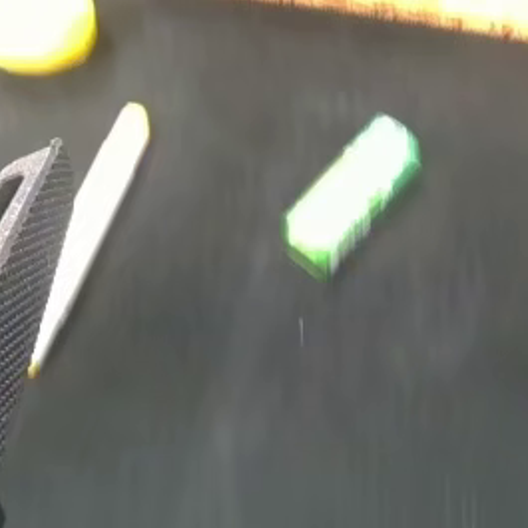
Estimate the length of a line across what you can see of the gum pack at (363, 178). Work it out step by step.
Real size ≈ 9.2 cm
Endpoints: (295, 259), (407, 127)
Apparent size = √((407 - 295)² + (259 - 127)²) = 173 px
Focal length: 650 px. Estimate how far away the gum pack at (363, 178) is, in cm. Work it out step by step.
Depth = focal length · real size / apparent size = 650 · 9.2 / 173 = 34.6 cm
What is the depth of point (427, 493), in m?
0.27
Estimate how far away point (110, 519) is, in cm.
28.3
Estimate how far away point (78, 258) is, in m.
0.34
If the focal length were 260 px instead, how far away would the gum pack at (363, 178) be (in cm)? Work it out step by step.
Depth = focal length · real size / apparent size = 260 · 9.2 / 173 = 13.8 cm
